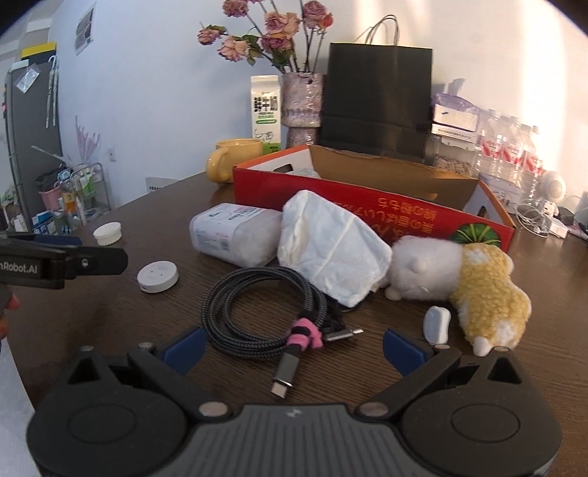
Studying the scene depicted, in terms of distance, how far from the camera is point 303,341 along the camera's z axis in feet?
0.54

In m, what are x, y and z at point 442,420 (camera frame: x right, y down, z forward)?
(0.033, 0.035, 0.047)

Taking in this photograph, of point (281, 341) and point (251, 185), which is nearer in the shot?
point (281, 341)

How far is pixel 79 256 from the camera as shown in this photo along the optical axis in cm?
12.3

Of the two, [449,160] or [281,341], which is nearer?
[281,341]

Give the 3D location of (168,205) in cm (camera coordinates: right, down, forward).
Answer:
(-20.9, -9.9, 41.3)

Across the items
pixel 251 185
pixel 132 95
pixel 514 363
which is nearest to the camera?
pixel 514 363

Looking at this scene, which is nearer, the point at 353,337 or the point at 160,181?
the point at 353,337

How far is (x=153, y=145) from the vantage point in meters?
1.08

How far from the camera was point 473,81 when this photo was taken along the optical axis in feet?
1.49

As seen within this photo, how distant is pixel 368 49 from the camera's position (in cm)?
46.8

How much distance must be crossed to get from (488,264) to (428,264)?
5.2 centimetres

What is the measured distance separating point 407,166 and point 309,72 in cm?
36.0

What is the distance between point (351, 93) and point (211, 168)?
37.4 cm

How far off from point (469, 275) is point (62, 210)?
2300mm

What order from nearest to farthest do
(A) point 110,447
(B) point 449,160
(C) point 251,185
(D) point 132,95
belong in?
1. (A) point 110,447
2. (C) point 251,185
3. (B) point 449,160
4. (D) point 132,95

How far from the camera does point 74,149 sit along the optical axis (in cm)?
153.9

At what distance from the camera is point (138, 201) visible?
435 mm

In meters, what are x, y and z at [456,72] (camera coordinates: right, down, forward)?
(0.404, -0.481, 0.462)

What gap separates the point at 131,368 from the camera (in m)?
0.07

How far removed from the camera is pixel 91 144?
53.64 inches

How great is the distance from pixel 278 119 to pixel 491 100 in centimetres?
55.7

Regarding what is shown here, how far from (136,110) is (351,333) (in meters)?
1.44
